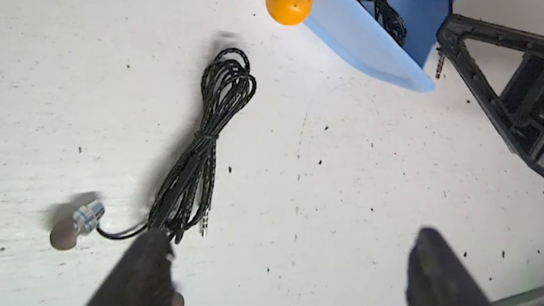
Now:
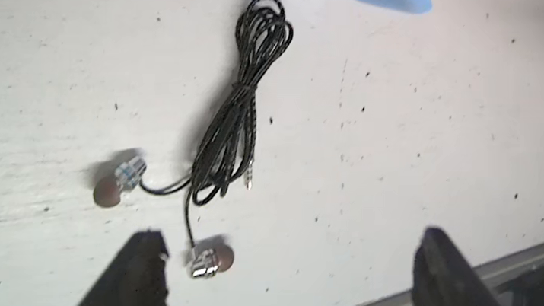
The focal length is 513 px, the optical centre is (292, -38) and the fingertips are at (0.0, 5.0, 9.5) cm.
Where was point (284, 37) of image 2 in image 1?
[247, 90]
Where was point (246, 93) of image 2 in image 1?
[208, 142]
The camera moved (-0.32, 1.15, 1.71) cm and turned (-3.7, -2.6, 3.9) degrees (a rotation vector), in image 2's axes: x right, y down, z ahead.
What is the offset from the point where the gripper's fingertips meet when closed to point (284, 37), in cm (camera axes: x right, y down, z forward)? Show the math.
Same point in image 1: (247, 90)
Lens distortion: small, but non-square pixels can throw off triangulation
Depth by eye: about 26.2 cm
Right of the camera: about -0.4 cm
Down from the camera: about 3.6 cm
Offset = (right, down, depth) - fingertips = (-0.4, 3.6, 26.2) - (0.0, 5.0, 9.5) = (-0.4, -1.4, 16.7) cm
If I closed now, would that point be between the fingertips? no
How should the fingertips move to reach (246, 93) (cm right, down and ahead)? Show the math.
Same point in image 1: (208, 142)
Lens distortion: small, but non-square pixels can throw off triangulation
Depth by eye: about 25.4 cm
Right of the camera: about -2.3 cm
Down from the camera: about 6.1 cm
Offset = (right, down, depth) - fingertips = (-2.3, 6.1, 25.4) - (0.0, 5.0, 9.5) = (-2.3, 1.1, 15.9) cm
If I closed now, would that point be between the fingertips? no
